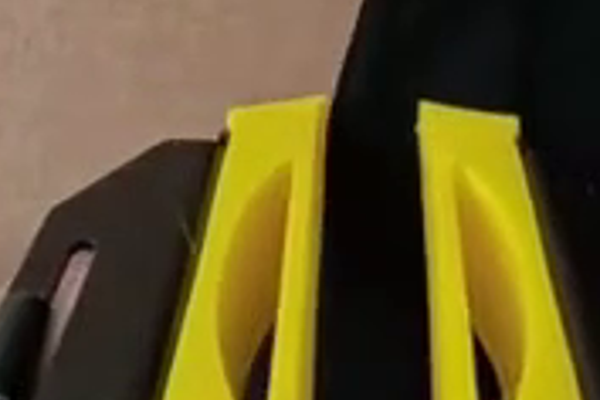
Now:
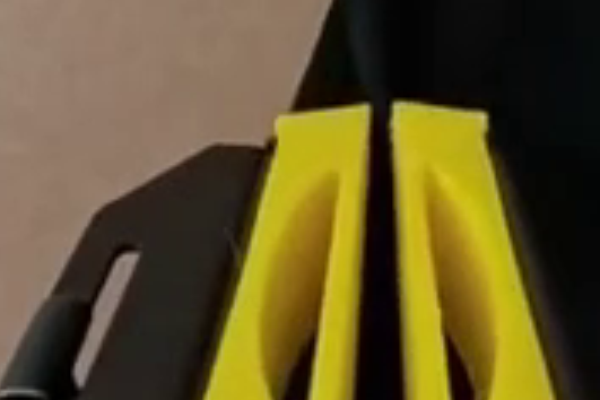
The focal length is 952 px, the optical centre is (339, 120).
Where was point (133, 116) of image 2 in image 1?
out of view
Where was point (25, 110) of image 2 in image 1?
out of view
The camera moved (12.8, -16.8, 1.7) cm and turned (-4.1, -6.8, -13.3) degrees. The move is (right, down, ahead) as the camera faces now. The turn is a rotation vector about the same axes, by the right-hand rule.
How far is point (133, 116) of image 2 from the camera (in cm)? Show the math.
In image 1: out of view, so can't triangulate
Depth by eye ~ 29.6 cm
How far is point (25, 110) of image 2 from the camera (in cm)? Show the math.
In image 1: out of view, so can't triangulate
Depth by eye ~ 29.6 cm
